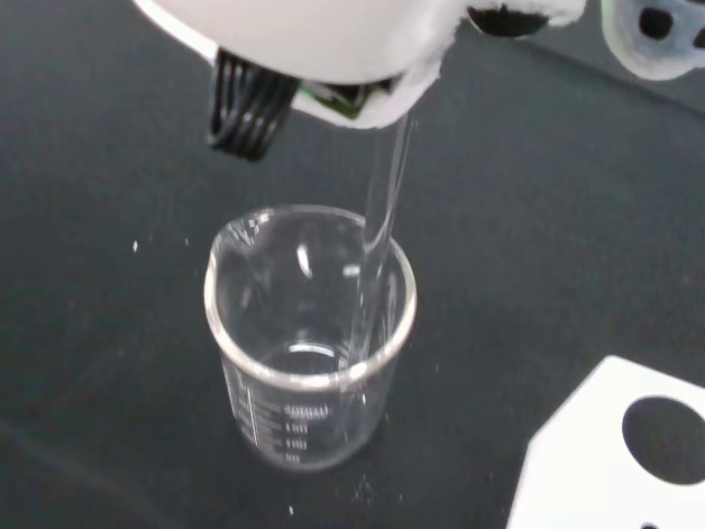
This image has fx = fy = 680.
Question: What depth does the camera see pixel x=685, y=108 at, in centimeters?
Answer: 42.3 centimeters.

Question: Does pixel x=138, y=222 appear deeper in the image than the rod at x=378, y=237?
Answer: Yes.

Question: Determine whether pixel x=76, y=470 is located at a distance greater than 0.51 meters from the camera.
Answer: No.

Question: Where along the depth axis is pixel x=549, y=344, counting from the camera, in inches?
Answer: 12.8 inches.

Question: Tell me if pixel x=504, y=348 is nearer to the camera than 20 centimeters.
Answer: No.

